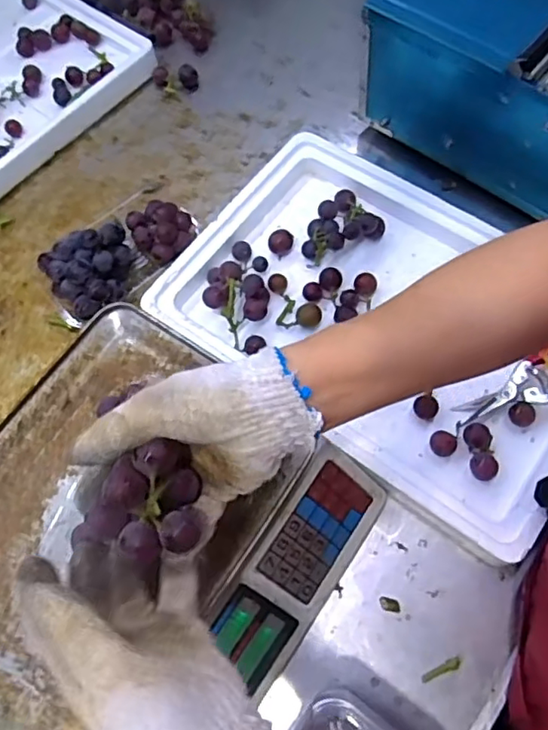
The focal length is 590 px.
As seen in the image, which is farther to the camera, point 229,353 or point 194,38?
point 194,38

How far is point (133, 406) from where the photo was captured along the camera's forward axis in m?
0.318

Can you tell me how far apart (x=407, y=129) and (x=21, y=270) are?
19.98 inches

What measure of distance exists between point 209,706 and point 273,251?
49.2cm

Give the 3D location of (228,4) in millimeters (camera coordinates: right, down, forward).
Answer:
(-70, -553, 894)

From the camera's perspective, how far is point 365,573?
1.813 ft

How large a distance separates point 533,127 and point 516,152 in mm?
40

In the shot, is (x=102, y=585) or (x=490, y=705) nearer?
(x=102, y=585)

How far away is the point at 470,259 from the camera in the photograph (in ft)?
1.160

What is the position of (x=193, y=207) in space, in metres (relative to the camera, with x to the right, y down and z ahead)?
(-0.102, -0.201, 0.746)

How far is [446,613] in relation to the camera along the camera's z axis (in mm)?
533

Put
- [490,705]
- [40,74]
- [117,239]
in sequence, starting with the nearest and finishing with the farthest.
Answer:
[490,705] < [117,239] < [40,74]

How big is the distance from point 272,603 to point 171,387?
0.874 ft

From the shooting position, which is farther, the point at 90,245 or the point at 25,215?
the point at 25,215

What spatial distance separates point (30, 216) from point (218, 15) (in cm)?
42.3

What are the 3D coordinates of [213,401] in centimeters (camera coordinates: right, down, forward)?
(-3.2, 1.9, 31.6)

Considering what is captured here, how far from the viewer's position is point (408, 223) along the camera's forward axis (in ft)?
2.245

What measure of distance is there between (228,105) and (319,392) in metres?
0.622

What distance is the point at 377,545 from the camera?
56.2 centimetres

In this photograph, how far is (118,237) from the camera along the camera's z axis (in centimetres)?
67.2

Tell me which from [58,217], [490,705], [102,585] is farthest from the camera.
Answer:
[58,217]

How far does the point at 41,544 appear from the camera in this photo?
1.592 ft

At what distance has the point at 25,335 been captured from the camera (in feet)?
2.281
